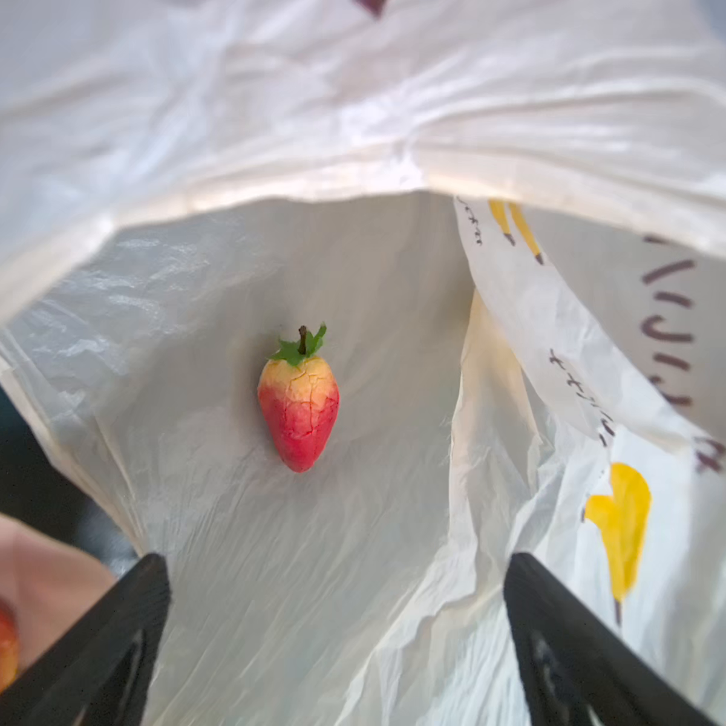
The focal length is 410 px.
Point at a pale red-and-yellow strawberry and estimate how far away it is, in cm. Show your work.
Pixel: (299, 386)
Endpoints: (287, 341), (312, 465)
Span in pixels = sqrt((312 - 287)^2 + (465 - 341)^2) = 126 px
Real span: about 7.5 cm
Depth = focal length * real span / span in pixels = 410 * 7.5 / 126 = 24.4 cm
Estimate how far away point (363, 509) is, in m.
0.309
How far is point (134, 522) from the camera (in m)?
0.221
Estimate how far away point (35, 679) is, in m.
0.061
